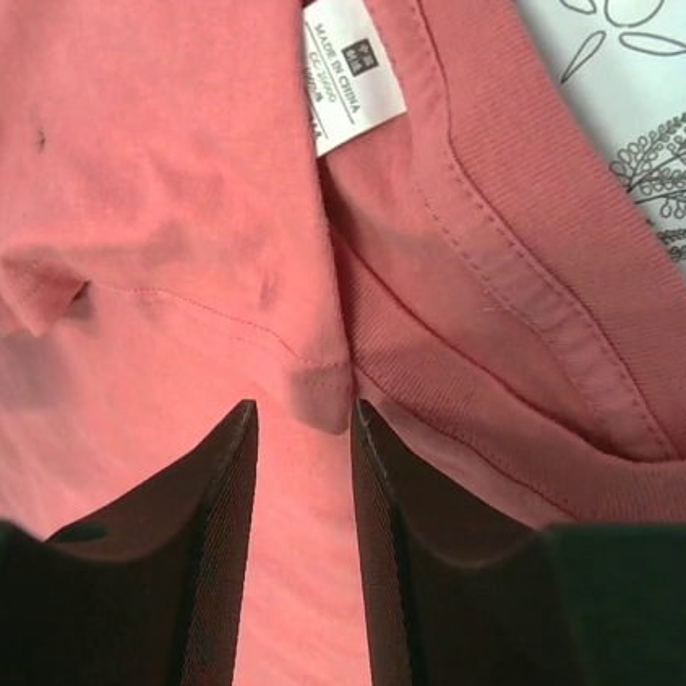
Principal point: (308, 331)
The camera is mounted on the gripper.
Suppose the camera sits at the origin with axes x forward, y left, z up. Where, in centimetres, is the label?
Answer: (12.1, -0.8, 4.6)
